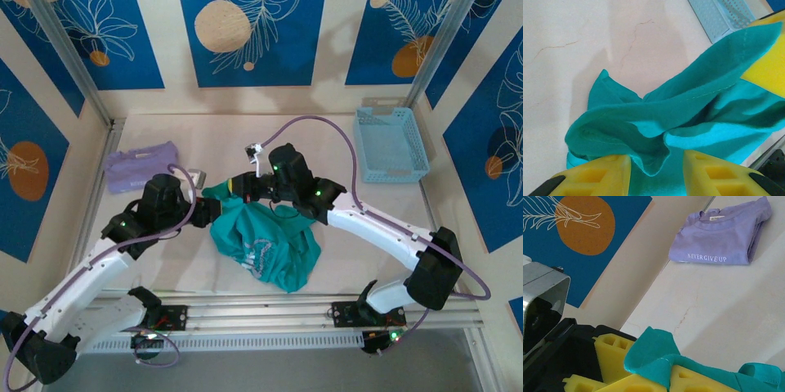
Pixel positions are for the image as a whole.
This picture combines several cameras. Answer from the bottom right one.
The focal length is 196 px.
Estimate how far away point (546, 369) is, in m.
0.130
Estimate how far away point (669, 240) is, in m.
0.682
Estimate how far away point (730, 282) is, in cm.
43.2
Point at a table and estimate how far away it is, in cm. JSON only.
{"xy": [767, 309], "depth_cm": 35.2}
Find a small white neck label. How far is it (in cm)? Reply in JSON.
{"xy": [714, 218], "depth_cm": 50.0}
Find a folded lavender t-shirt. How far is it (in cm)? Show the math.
Location: (722, 233)
Endpoints: (669, 251), (760, 229)
Apparent span = sqrt((760 - 669)**2 + (251 - 229)**2) = 94 px
Real span ~ 24.0 cm
Distance = focal length * real span / apparent span = 196 * 24.0 / 94 = 50.0 cm
